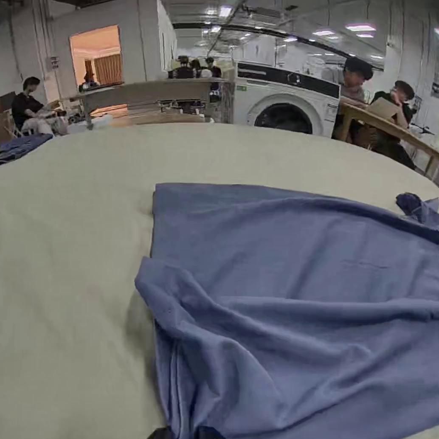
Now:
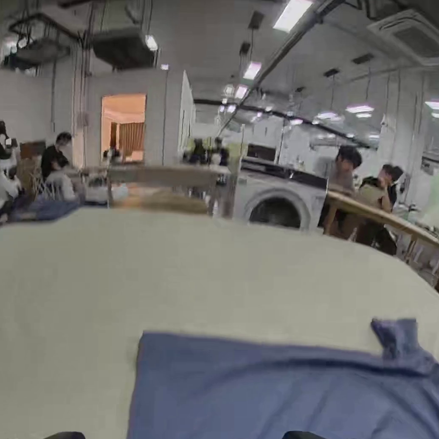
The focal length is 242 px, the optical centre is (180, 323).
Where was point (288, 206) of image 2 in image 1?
[296, 116]
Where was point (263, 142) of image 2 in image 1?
[256, 61]
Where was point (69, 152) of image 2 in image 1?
[42, 96]
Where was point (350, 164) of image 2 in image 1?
[360, 76]
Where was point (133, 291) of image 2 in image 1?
[117, 203]
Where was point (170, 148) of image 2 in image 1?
[153, 72]
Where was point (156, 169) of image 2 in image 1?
[139, 84]
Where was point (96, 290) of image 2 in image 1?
[66, 211]
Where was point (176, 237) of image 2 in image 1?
[171, 141]
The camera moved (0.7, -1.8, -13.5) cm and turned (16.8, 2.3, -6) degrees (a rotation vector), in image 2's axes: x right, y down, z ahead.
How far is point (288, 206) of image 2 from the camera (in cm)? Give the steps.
Match in image 1: (296, 116)
Lens distortion: too large to triangulate
Depth ≈ 133.5 cm
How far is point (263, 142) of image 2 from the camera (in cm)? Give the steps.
Match in image 1: (256, 61)
Lens distortion: too large to triangulate
Depth ≈ 635.6 cm
